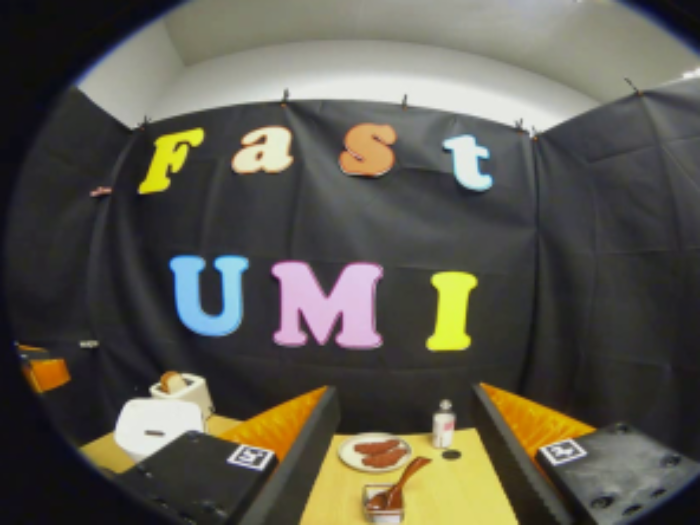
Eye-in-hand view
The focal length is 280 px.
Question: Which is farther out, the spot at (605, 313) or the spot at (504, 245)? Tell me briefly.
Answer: The spot at (504, 245) is farther.

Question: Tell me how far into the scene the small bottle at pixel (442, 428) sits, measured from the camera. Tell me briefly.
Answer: Roughly 57 cm.

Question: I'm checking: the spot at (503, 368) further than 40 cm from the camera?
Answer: yes

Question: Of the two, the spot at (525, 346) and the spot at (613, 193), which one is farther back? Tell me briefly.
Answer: The spot at (525, 346) is more distant.

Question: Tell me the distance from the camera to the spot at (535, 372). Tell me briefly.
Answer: Roughly 78 cm.

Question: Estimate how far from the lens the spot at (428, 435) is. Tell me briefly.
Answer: Roughly 66 cm.

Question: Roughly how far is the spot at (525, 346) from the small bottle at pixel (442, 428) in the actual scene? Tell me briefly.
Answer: It comes to 55 cm.

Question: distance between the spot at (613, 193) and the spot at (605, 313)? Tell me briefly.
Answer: 51 cm

